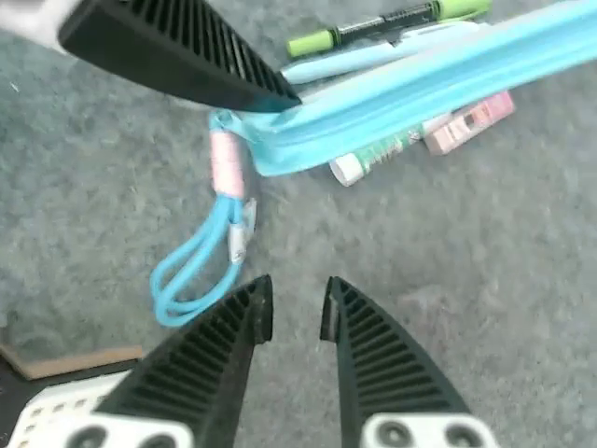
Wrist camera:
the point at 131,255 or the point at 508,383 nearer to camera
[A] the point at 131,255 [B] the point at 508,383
[A] the point at 131,255
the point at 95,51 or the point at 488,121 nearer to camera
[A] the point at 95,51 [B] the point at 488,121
[A] the point at 95,51
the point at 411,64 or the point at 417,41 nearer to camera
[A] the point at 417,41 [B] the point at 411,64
[B] the point at 411,64
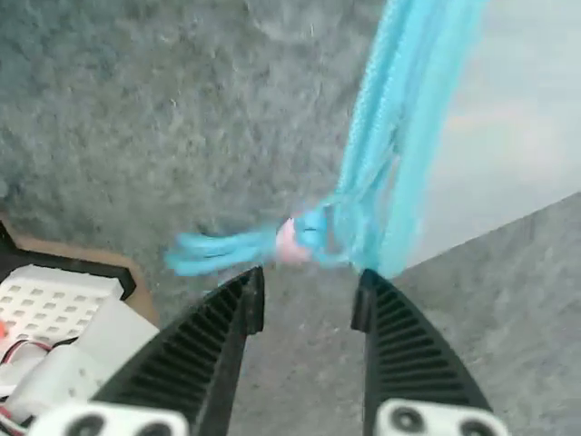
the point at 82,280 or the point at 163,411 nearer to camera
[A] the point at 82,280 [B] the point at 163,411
[B] the point at 163,411
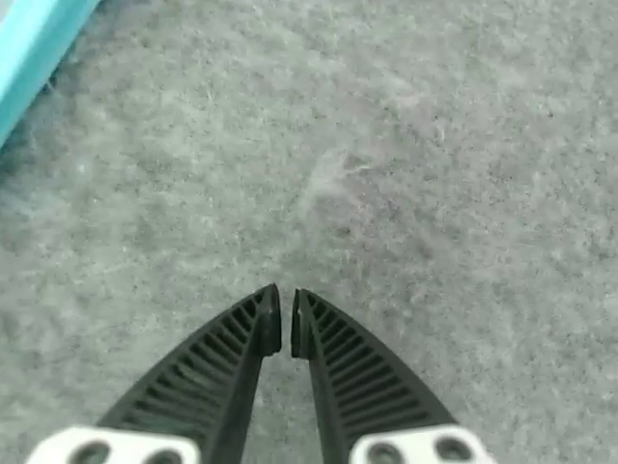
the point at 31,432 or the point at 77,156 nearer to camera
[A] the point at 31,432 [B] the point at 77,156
[A] the point at 31,432
